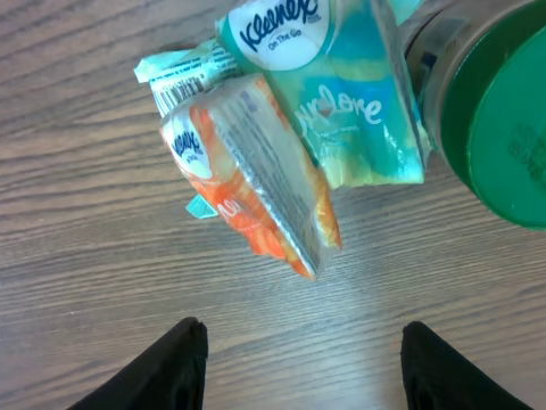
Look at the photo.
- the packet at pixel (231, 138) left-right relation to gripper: Left.
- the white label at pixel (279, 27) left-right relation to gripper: Left.
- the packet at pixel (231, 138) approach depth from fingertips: 3.9 cm.
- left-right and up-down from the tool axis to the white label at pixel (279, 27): Left by 1.0 cm and up by 7.3 cm.
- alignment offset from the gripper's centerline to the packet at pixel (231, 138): Left by 2.5 cm and up by 4.2 cm.
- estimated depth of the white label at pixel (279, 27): 10.8 cm.
